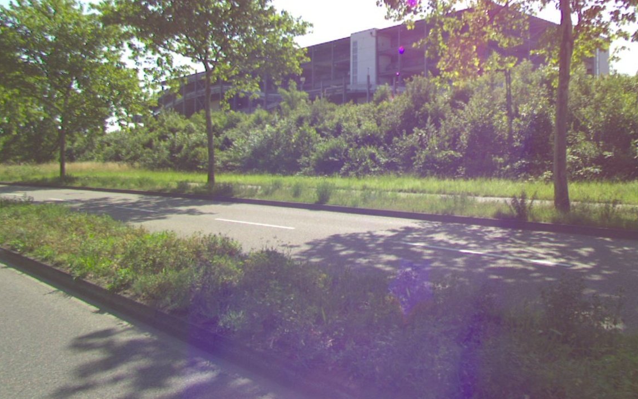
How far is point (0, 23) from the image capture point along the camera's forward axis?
3184 cm

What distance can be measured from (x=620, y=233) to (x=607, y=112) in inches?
592

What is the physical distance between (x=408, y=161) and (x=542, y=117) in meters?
7.65

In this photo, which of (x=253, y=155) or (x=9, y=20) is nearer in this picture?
(x=9, y=20)

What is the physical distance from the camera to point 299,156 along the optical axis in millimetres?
38083

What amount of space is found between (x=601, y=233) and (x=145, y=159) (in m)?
57.1

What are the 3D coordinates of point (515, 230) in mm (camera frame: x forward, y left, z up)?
(10842, -3885, -601)

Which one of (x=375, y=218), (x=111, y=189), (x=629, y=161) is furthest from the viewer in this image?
(x=111, y=189)

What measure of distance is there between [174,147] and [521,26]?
152 ft

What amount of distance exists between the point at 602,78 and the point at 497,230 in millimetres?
23865

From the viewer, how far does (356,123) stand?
120 feet

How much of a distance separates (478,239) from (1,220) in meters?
8.43

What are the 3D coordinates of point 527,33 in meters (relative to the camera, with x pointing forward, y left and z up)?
(14.33, -5.61, 4.33)

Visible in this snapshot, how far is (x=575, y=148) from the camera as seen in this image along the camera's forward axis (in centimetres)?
2479

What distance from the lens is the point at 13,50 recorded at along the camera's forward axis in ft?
102

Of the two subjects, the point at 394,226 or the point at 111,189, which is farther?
the point at 111,189

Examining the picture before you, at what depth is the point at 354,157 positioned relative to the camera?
3352 centimetres

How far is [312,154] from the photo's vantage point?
125 ft

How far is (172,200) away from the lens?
21.4 m

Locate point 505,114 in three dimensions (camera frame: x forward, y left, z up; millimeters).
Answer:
(28564, -9850, 4348)

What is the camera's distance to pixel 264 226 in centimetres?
1220

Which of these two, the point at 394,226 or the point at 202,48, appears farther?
the point at 202,48

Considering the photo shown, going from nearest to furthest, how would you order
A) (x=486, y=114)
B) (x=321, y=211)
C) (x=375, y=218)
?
(x=375, y=218), (x=321, y=211), (x=486, y=114)
